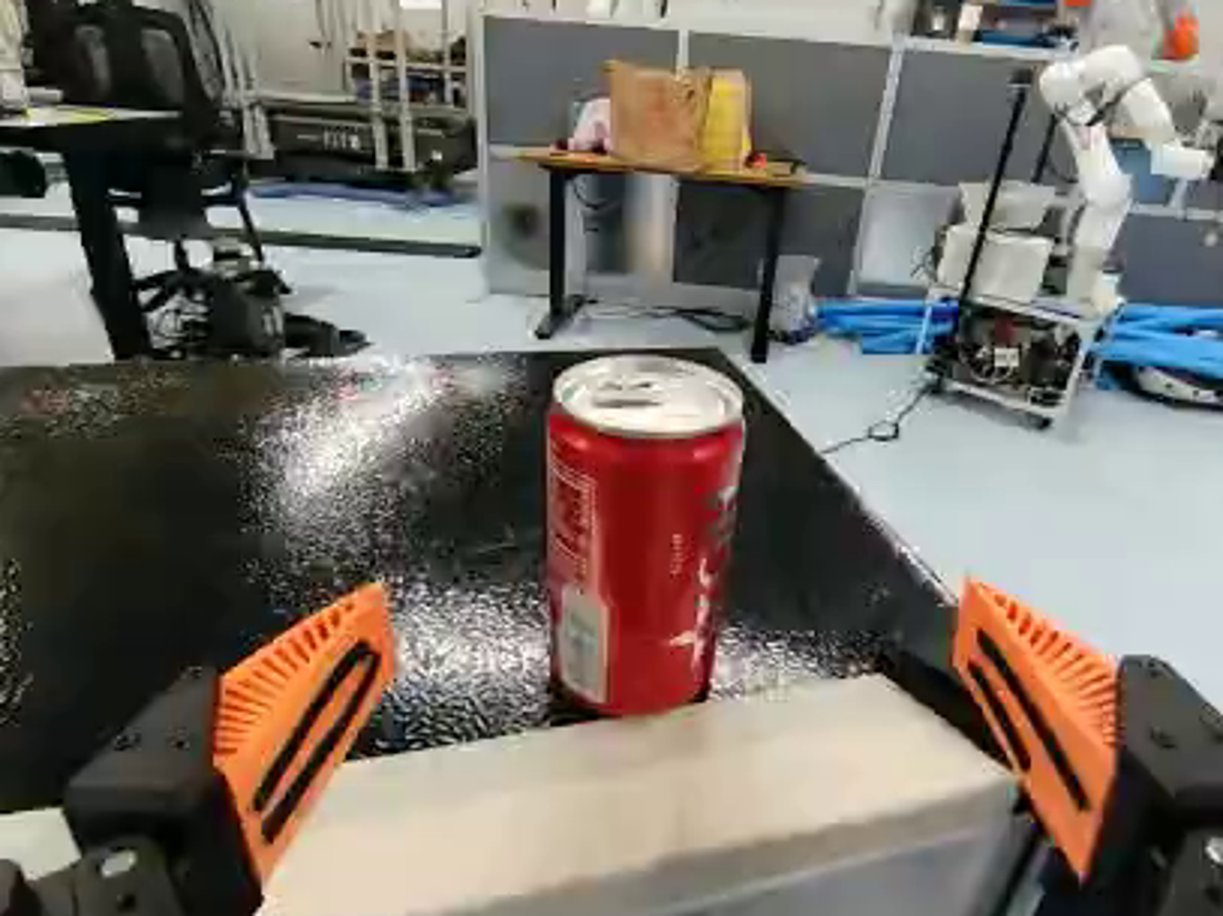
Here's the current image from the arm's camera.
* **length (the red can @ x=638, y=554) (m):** 0.11
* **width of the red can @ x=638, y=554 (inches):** 2
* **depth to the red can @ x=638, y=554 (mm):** 197
